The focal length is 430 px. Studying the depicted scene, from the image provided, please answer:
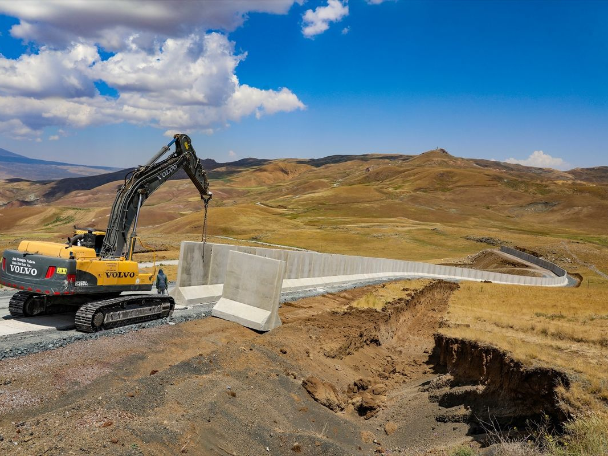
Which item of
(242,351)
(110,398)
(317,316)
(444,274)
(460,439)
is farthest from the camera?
(444,274)

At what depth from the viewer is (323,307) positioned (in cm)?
1981

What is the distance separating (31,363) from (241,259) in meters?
7.36

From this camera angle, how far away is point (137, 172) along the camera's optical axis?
47.2 feet

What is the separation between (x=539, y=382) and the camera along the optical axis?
10.5m

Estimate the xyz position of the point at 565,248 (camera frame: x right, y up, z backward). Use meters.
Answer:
(41.83, -3.36, -69.51)

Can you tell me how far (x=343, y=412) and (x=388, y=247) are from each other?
5915cm

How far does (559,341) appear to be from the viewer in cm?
1538

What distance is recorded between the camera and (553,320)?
2025 cm

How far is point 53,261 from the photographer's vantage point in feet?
39.0

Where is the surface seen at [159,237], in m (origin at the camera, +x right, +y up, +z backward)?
(-21.95, -1.45, -64.04)

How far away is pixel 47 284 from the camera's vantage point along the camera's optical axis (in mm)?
11779

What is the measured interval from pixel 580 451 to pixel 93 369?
365 inches

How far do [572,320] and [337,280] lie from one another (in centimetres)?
1249

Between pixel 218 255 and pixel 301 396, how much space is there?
8435 mm

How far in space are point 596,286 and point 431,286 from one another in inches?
800

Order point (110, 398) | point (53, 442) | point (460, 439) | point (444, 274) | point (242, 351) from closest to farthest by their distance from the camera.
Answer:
point (53, 442) < point (110, 398) < point (460, 439) < point (242, 351) < point (444, 274)

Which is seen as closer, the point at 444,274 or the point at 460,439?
the point at 460,439

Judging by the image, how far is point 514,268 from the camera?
158ft

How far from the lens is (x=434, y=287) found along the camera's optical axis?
32.1 m

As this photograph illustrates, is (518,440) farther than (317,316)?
No

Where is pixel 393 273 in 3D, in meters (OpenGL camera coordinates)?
(7.89, -4.07, -37.95)

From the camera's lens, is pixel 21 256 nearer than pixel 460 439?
No
